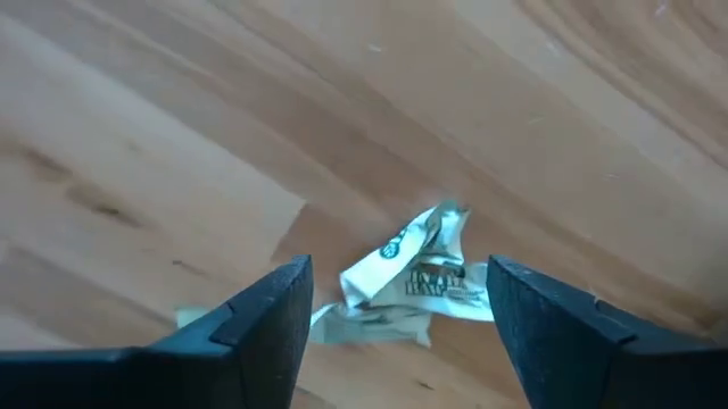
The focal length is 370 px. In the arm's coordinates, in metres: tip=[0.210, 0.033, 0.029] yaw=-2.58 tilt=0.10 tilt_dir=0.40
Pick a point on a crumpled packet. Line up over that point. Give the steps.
Crumpled packet: pixel (421, 273)
Spot straight below the gripper: (407, 215)
Offset right in the image ≈ 0.006 m
Offset up in the image ≈ -0.023 m
Image right, in the arm's axes = (cos(yaw), sin(yaw)) = (cos(-2.58), sin(-2.58)) = (-0.846, -0.533)
Image up, in the arm's axes = (-sin(yaw), cos(yaw)) = (0.533, -0.846)
Move = offset right × image right + offset up × image up = 0.006 × (-0.846, -0.533) + (-0.023) × (0.533, -0.846) = (-0.017, 0.016) m
New position = tip + move = (0.210, 0.033) + (-0.017, 0.016) = (0.193, 0.049) m
Distance to move = √((-0.017)² + 0.016²) = 0.023 m
Lined up to begin with (within 0.02 m)? 0.023 ≥ 0.02, so no
